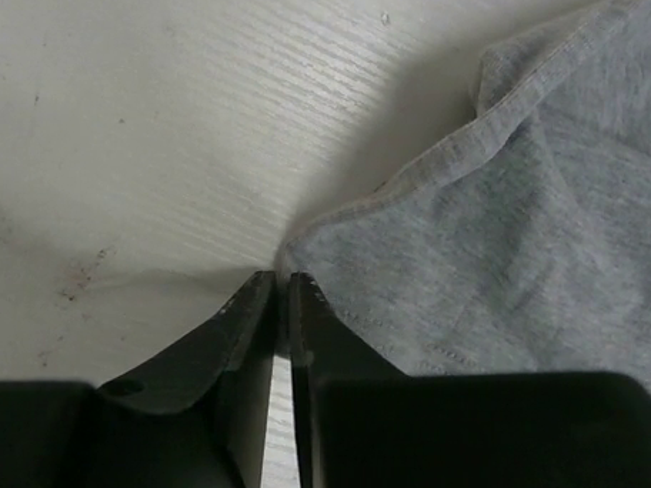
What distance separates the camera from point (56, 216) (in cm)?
13.3

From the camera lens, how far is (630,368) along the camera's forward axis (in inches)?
7.53

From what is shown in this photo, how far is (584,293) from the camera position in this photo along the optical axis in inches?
6.96

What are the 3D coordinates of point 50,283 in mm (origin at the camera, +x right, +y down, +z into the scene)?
(-69, 10, 136)

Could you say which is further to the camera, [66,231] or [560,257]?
[560,257]

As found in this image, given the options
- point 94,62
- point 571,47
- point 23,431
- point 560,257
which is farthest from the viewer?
point 560,257

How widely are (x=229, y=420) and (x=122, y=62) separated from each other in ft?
0.305

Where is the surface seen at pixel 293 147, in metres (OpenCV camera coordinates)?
(-0.009, -0.026, 0.149)

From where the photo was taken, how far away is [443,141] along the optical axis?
148mm

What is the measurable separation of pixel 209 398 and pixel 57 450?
0.037 m

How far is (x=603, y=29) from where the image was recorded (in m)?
0.151

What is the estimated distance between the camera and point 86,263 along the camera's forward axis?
13.7 centimetres

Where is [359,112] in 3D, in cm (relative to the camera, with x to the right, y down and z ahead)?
(0.9, -3.6, 15.2)

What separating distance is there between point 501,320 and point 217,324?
10.2 cm

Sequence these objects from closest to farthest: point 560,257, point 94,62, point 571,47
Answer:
point 94,62 < point 571,47 < point 560,257

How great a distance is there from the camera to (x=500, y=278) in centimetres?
16.9

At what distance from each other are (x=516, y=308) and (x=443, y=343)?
0.024 meters

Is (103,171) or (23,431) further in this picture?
(103,171)

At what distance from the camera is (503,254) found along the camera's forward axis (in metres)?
0.167

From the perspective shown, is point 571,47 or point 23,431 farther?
point 571,47

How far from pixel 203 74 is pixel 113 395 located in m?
0.091

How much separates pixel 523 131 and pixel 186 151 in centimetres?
9.4

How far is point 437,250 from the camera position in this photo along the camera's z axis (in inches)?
6.45
